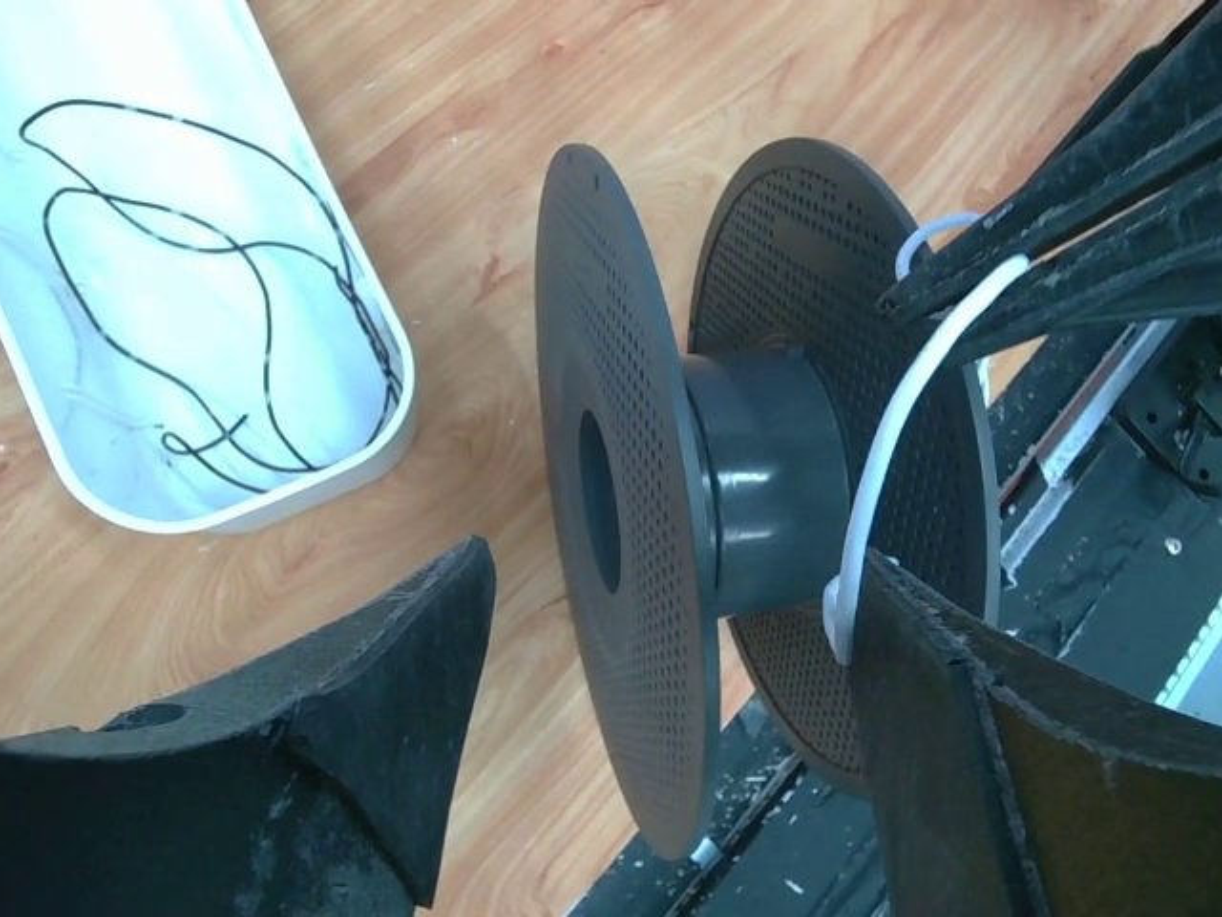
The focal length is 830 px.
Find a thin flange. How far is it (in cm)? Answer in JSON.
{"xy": [619, 428], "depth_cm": 18.2}
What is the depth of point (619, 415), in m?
0.181
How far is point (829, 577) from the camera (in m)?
0.221
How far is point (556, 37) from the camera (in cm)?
37.0
